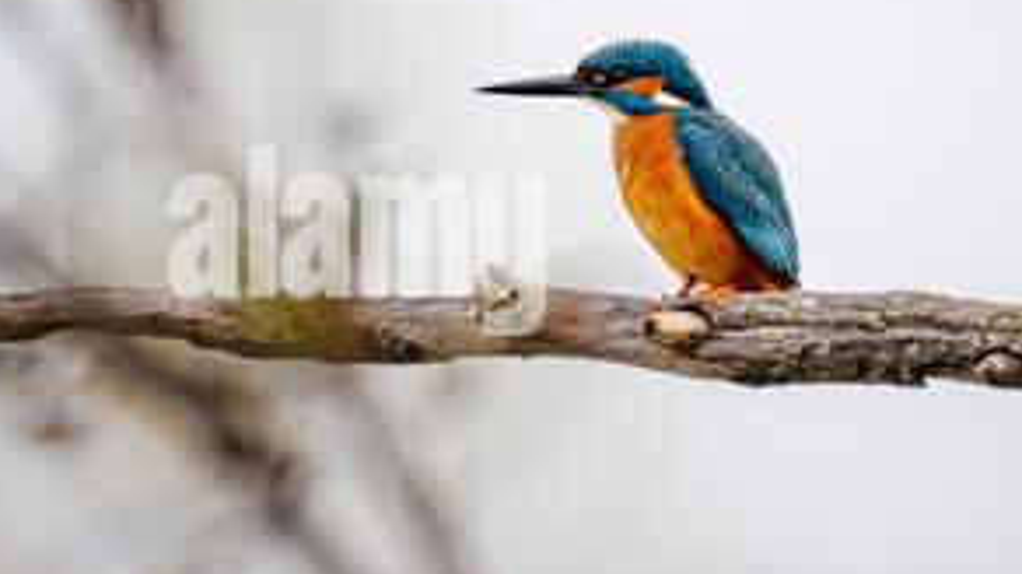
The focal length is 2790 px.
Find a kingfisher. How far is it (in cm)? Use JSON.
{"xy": [684, 169], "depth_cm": 97.9}
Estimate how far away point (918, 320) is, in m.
0.78
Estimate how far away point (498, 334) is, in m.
0.78
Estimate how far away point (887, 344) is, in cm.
78.1
